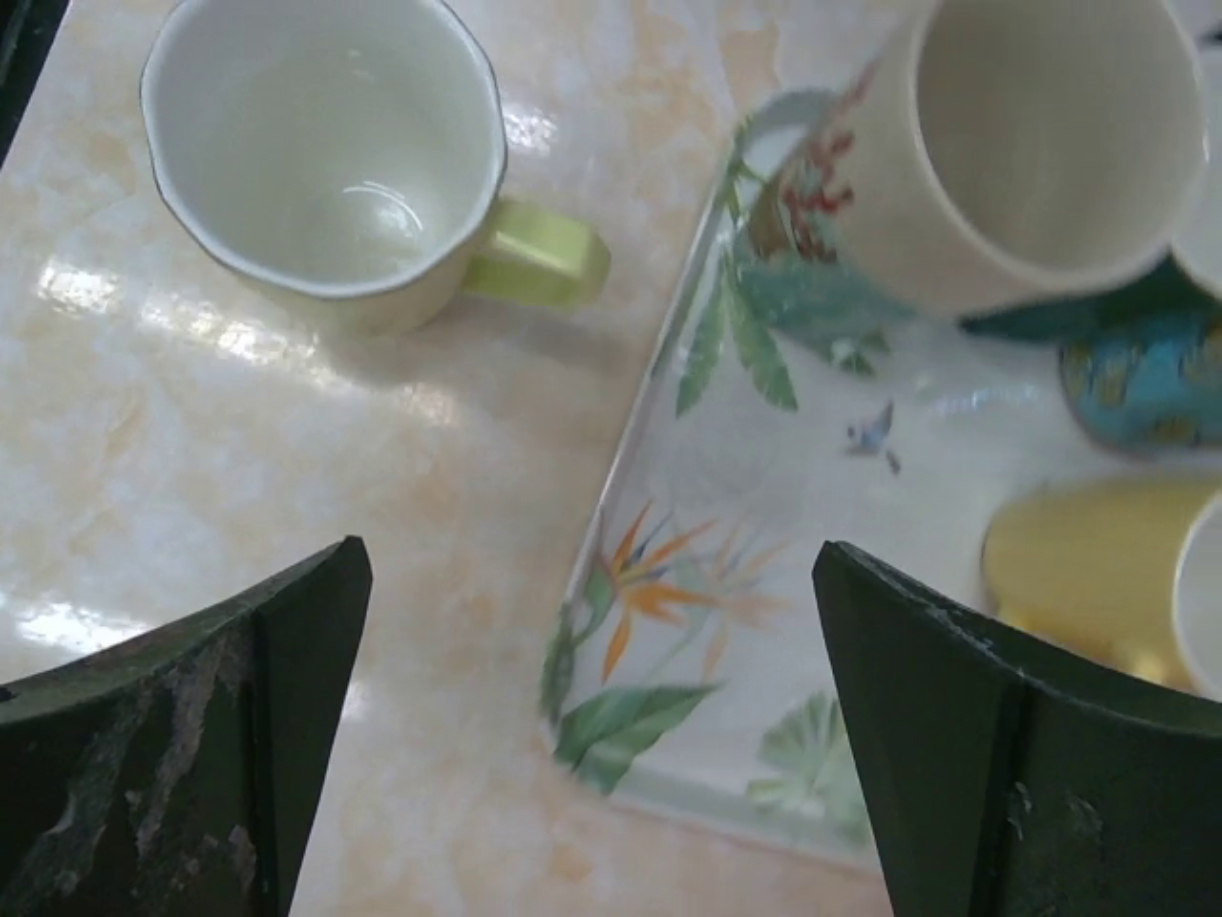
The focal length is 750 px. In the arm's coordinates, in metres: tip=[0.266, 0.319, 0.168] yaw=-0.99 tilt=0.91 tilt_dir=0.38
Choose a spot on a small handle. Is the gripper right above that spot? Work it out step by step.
Small handle: pixel (545, 258)
Where the gripper would land: (496, 517)
Gap right in the picture ~ 0.000 m
Gap up in the picture ~ 0.077 m
Picture right, in the arm's axes = (cos(yaw), sin(yaw)) = (cos(-0.99), sin(-0.99)) = (0.549, -0.836)
Picture up, in the arm's axes = (-sin(yaw), cos(yaw)) = (0.836, 0.549)
Move = gap right * picture right + gap up * picture up = 0.000 * (0.549, -0.836) + 0.077 * (0.836, 0.549) = (0.064, 0.042) m
Goal = tip + move = (0.266, 0.319) + (0.064, 0.042) = (0.330, 0.361) m
Length of the move = sqrt(0.064**2 + 0.042**2) = 0.077 m
Lined up (within 0.02 m)? 0.077 >= 0.02, so no
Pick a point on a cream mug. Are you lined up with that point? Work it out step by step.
Cream mug: pixel (371, 230)
Where the gripper would land: (496, 517)
Gap right in the picture ~ -0.050 m
Gap up in the picture ~ 0.110 m
Picture right, in the arm's axes = (cos(yaw), sin(yaw)) = (cos(-0.99), sin(-0.99)) = (0.549, -0.836)
Picture up, in the arm's axes = (-sin(yaw), cos(yaw)) = (0.836, 0.549)
Move = gap right * picture right + gap up * picture up = -0.050 * (0.549, -0.836) + 0.110 * (0.836, 0.549) = (0.065, 0.102) m
Goal = tip + move = (0.266, 0.319) + (0.065, 0.102) = (0.331, 0.421) m
Length of the move = sqrt(0.065**2 + 0.102**2) = 0.121 m
Lined up (within 0.02 m)? 0.121 >= 0.02, so no
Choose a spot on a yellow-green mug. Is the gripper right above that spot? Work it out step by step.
Yellow-green mug: pixel (1104, 568)
Where the gripper would land: (496, 517)
Gap right in the picture ~ 0.204 m
Gap up in the picture ~ -0.014 m
Picture right, in the arm's axes = (cos(yaw), sin(yaw)) = (cos(-0.99), sin(-0.99)) = (0.549, -0.836)
Picture up, in the arm's axes = (-sin(yaw), cos(yaw)) = (0.836, 0.549)
Move = gap right * picture right + gap up * picture up = 0.204 * (0.549, -0.836) + (-0.014) * (0.836, 0.549) = (0.100, -0.178) m
Goal = tip + move = (0.266, 0.319) + (0.100, -0.178) = (0.366, 0.141) m
Length of the move = sqrt(0.100**2 + (-0.178)**2) = 0.204 m
Lined up (within 0.02 m)? 0.204 >= 0.02, so no
